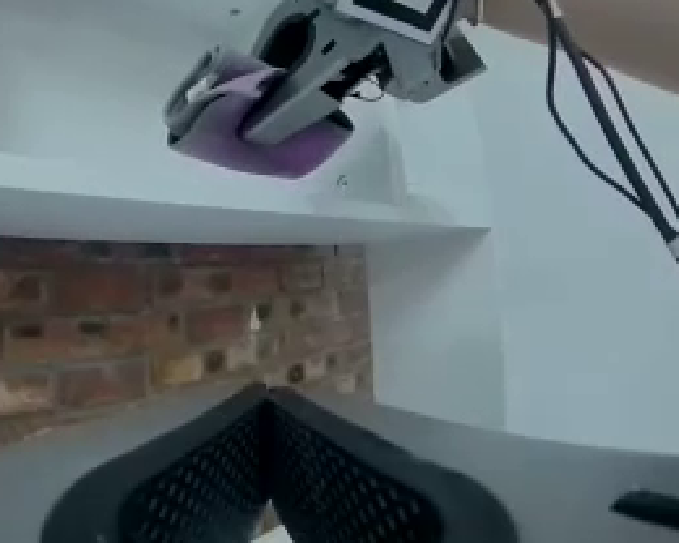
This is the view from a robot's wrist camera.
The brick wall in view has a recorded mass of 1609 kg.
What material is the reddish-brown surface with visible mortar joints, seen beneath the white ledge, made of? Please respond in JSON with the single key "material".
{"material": "brick"}
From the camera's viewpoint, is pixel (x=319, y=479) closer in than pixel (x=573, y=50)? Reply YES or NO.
YES
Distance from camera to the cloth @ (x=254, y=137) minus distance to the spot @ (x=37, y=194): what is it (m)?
0.108
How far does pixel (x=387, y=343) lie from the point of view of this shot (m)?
0.752
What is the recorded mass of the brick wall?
1609 kg
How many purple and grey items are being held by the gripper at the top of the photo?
One
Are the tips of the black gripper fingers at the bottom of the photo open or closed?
Closed
